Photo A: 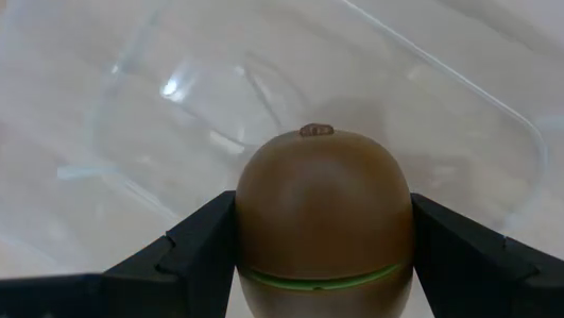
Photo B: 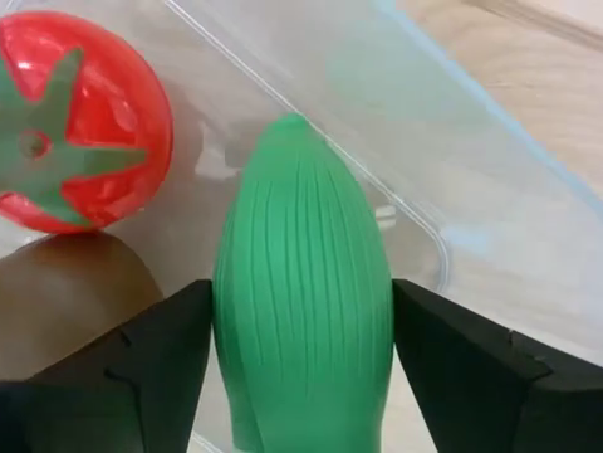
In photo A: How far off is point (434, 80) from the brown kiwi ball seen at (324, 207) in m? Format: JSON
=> {"estimate_m": 0.079}
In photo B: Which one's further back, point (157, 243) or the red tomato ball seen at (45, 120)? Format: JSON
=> {"estimate": "point (157, 243)"}
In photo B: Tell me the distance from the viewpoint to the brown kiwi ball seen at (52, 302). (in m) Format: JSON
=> {"estimate_m": 0.094}
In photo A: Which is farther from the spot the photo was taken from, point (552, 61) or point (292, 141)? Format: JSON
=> {"estimate": "point (552, 61)"}
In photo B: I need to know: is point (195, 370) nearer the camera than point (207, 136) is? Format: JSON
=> {"estimate": true}
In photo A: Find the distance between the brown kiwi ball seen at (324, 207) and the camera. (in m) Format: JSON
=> {"estimate_m": 0.085}
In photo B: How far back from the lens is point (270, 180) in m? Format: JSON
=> {"estimate_m": 0.097}
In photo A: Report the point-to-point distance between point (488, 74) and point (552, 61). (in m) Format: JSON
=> {"estimate_m": 0.023}
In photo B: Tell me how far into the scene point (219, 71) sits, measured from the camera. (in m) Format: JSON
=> {"estimate_m": 0.128}
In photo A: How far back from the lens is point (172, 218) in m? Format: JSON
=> {"estimate_m": 0.157}
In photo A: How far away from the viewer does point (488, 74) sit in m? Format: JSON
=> {"estimate_m": 0.127}
